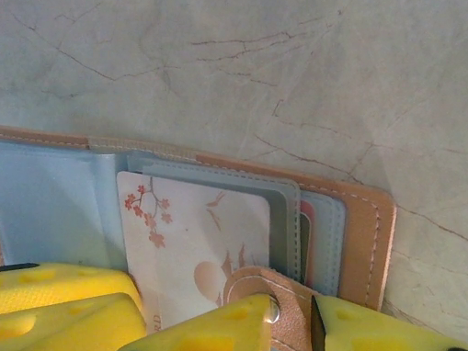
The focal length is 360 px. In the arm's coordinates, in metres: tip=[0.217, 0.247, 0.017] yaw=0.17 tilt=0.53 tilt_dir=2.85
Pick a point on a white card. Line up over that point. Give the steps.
White card: at (190, 234)
Going straight down, the gripper lands at: (292, 313)
Offset right in the image ≈ -0.032 m
Offset up in the image ≈ 0.017 m
Image right, in the arm's axes = (cos(yaw), sin(yaw)) = (cos(0.17), sin(0.17)) = (0.986, 0.169)
Image up, in the arm's axes = (-sin(yaw), cos(yaw)) = (-0.169, 0.986)
Move = offset right · image right + offset up · image up = -0.032 · (0.986, 0.169) + 0.017 · (-0.169, 0.986) = (-0.034, 0.011) m
New position = tip + move = (0.217, 0.247) + (-0.034, 0.011) = (0.183, 0.258) m
Distance to move = √((-0.034)² + 0.011²) = 0.036 m
Lined up before the move (within 0.02 m)? 0.036 ≥ 0.02, so no
